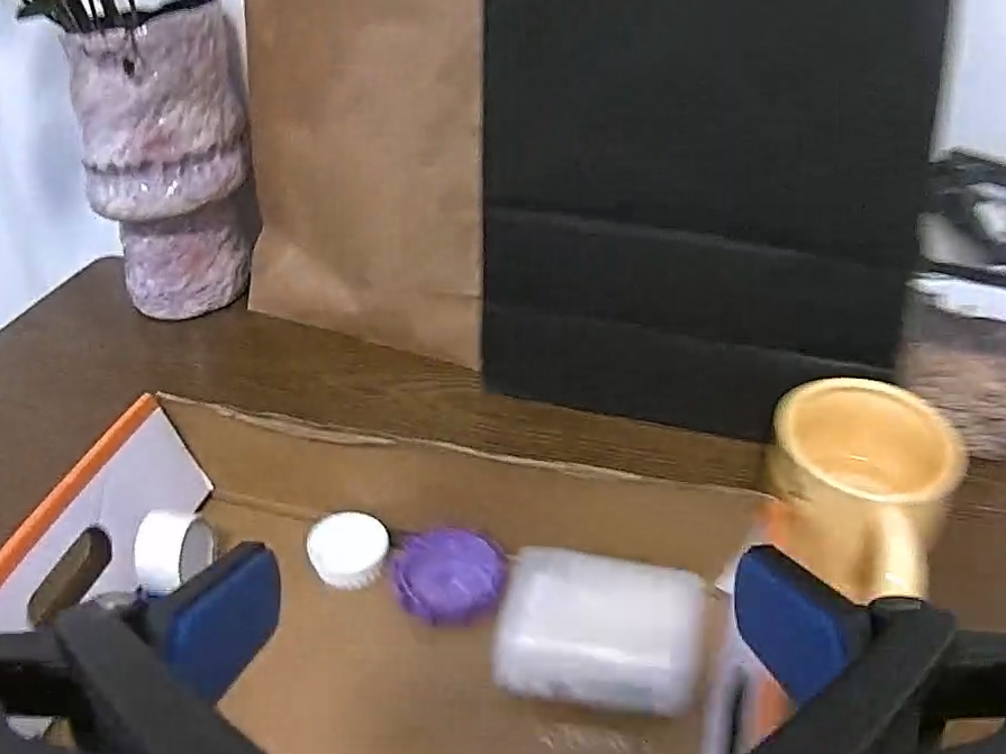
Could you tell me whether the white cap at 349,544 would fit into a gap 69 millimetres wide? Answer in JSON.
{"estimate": true}
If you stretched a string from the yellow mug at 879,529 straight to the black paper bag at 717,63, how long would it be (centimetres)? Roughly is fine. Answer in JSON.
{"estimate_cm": 24}
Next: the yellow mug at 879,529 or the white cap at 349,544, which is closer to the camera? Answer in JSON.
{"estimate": "yellow mug"}
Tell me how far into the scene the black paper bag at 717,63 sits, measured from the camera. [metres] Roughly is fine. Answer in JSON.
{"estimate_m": 0.40}
